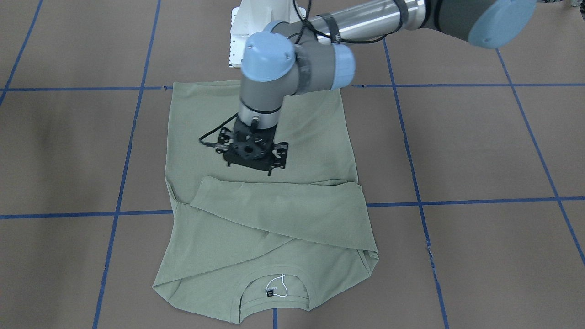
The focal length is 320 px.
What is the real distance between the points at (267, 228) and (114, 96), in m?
0.630
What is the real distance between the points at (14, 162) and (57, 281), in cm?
36.2
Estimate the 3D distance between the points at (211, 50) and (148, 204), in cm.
55.2
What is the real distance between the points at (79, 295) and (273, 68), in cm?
69.2
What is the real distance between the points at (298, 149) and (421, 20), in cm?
43.8
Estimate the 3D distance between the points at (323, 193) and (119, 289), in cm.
53.5
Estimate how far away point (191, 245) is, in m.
0.780
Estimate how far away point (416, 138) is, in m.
0.947
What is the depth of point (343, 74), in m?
0.531
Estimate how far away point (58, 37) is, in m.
1.051
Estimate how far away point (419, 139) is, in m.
0.943
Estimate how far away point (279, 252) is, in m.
0.782
